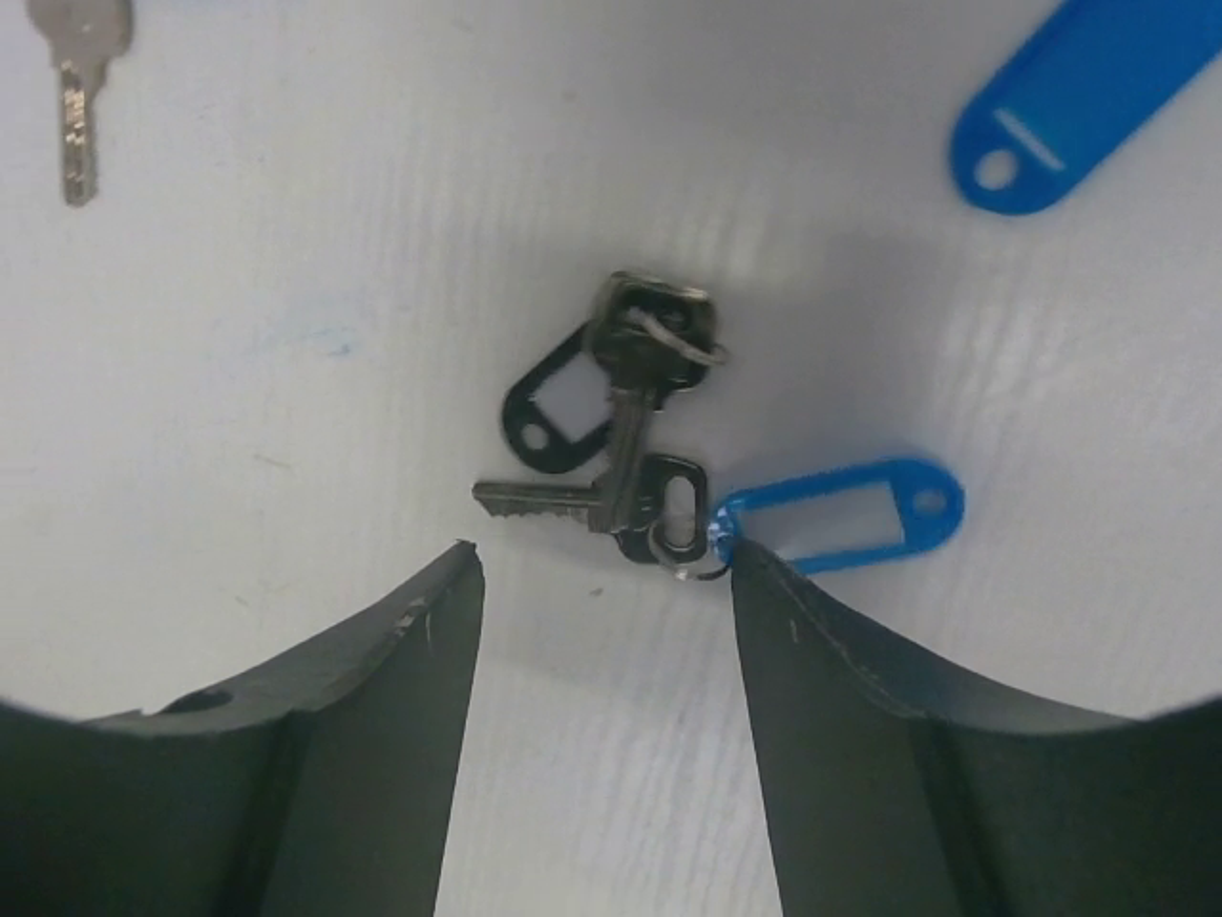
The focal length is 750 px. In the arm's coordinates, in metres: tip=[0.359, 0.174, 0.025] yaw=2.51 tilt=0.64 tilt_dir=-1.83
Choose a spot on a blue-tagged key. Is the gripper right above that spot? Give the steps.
Blue-tagged key: pixel (1104, 62)
Going straight down, the gripper lands at: (620, 536)
Error right in the picture ~ 0.077 m
Error up in the picture ~ 0.086 m
Picture right, in the arm's axes = (cos(yaw), sin(yaw)) = (cos(2.51), sin(2.51)) = (-0.807, 0.590)
Picture up, in the arm's axes = (-sin(yaw), cos(yaw)) = (-0.590, -0.807)
Move = error right * picture right + error up * picture up = 0.077 * (-0.807, 0.590) + 0.086 * (-0.590, -0.807) = (-0.113, -0.024) m
Goal = tip + move = (0.359, 0.174) + (-0.113, -0.024) = (0.246, 0.150) m
Distance to move = sqrt((-0.113)**2 + (-0.024)**2) = 0.116 m
Lined up (within 0.02 m)? 0.116 >= 0.02, so no
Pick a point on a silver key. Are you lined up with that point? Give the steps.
Silver key: pixel (86, 33)
Going straight down, the gripper lands at: (620, 536)
Error right in the picture ~ -0.116 m
Error up in the picture ~ 0.103 m
Picture right, in the arm's axes = (cos(yaw), sin(yaw)) = (cos(2.51), sin(2.51)) = (-0.807, 0.590)
Picture up, in the arm's axes = (-sin(yaw), cos(yaw)) = (-0.590, -0.807)
Move = error right * picture right + error up * picture up = -0.116 * (-0.807, 0.590) + 0.103 * (-0.590, -0.807) = (0.033, -0.152) m
Goal = tip + move = (0.359, 0.174) + (0.033, -0.152) = (0.392, 0.022) m
Distance to move = sqrt(0.033**2 + (-0.152)**2) = 0.156 m
Lined up (within 0.02 m)? 0.156 >= 0.02, so no
